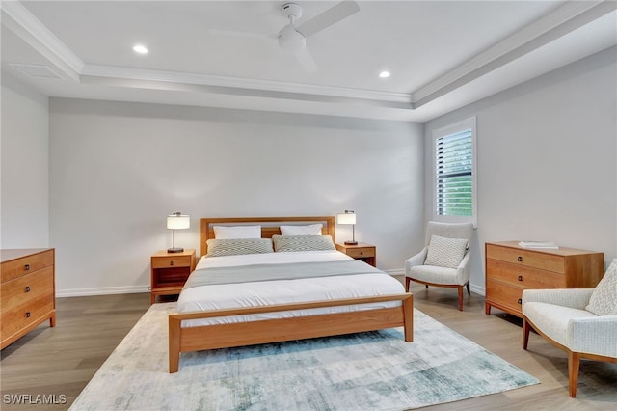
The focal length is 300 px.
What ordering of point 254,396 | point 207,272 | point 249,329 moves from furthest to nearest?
1. point 207,272
2. point 249,329
3. point 254,396

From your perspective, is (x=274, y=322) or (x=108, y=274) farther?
(x=108, y=274)

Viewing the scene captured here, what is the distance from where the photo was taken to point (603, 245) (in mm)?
2881

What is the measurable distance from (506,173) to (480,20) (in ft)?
6.54

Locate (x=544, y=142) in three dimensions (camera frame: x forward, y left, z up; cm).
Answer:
(343, -265, 71)

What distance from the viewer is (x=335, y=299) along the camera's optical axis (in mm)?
2682

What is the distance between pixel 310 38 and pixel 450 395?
3.22m

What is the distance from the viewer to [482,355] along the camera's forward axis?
2549 millimetres

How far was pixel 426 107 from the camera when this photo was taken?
461cm

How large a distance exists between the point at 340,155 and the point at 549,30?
3.02 meters

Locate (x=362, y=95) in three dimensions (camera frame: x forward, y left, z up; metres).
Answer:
(4.54, -0.81, 1.63)

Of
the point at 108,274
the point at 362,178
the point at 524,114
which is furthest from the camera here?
the point at 362,178

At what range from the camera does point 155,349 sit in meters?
2.66

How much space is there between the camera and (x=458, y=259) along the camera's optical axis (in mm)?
4043

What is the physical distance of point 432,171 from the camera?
5.33 metres

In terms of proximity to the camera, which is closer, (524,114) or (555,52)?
(555,52)

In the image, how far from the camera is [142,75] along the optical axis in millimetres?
3748

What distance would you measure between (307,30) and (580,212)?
3.19 metres

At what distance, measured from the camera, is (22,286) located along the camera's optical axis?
270 centimetres

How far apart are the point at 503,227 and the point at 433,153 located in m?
1.81

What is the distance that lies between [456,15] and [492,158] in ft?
7.09

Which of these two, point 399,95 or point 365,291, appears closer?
point 365,291

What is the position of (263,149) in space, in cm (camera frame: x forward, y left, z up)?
(485, 71, 90)
